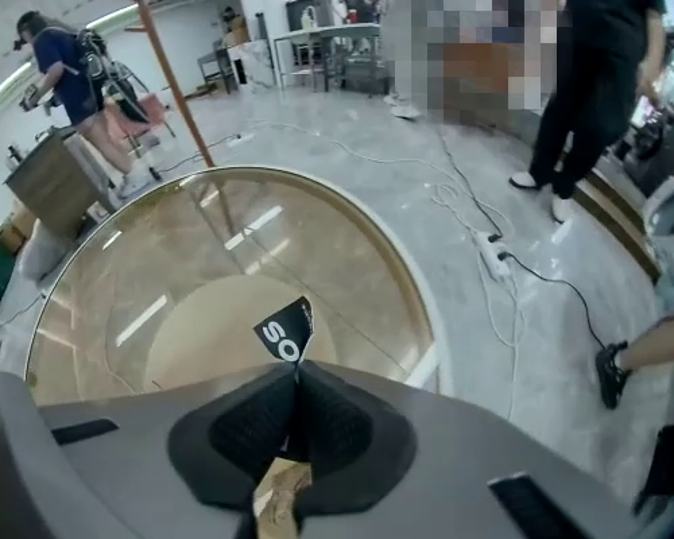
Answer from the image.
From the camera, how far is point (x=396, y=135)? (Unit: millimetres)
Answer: 1318 mm.
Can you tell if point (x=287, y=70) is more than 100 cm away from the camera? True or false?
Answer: True.
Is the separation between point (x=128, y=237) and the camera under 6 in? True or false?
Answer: False.
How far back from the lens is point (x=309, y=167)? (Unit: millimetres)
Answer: 1092 mm.
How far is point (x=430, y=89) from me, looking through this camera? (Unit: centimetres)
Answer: 128.9 cm.
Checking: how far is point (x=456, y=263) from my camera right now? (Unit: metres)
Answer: 0.754 m.
